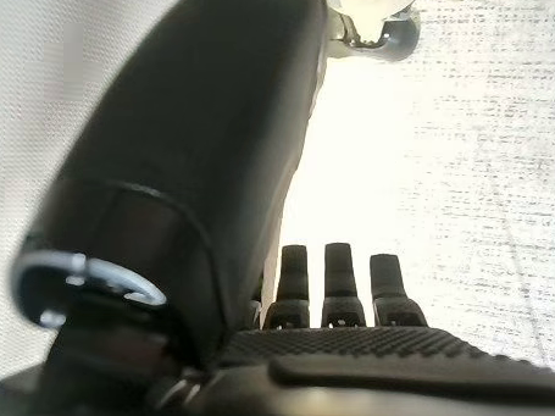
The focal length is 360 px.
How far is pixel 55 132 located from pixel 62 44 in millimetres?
64

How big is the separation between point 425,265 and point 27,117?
58.4 centimetres

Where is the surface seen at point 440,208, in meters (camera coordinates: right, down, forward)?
(0.271, 0.000, 0.604)

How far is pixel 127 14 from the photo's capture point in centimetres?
30.8

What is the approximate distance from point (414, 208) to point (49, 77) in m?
0.53

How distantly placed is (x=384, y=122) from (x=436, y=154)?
0.10m

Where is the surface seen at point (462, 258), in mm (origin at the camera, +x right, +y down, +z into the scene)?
(313, 84, 609)

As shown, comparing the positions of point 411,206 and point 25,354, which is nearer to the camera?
point 25,354

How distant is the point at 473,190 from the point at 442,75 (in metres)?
0.19

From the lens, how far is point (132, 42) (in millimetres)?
317

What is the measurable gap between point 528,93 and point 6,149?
0.64m

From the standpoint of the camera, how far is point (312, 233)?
67.8cm

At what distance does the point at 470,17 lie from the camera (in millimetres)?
547

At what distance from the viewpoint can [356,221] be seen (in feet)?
2.13

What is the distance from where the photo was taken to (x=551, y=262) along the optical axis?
575 millimetres

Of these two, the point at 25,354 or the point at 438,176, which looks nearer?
the point at 25,354

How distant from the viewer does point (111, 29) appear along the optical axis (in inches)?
11.91

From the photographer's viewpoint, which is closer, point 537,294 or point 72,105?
point 72,105

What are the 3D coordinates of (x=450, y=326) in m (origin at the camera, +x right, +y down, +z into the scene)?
(0.309, 0.211, 0.635)

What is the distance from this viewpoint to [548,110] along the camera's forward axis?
0.54 metres

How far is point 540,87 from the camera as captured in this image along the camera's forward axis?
0.54 metres
